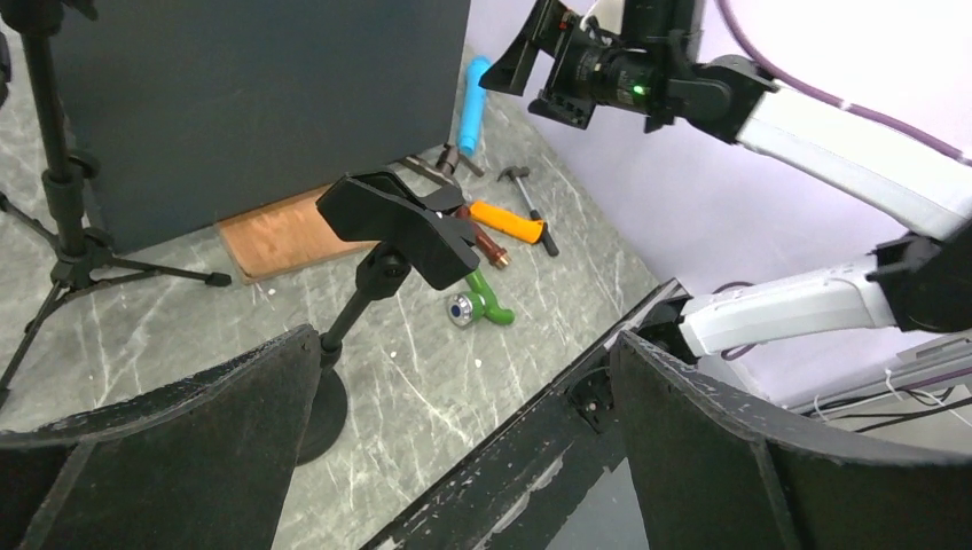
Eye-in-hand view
[request] Which way should the camera pan to bring the wooden board at <281, 240> to the middle of the frame: right or left?
[reply] left
[request] Would the part of the tripod stand at <79, 243> be in the half of this photo touching the neighbouring image if the neighbour went on the right?
[reply] no
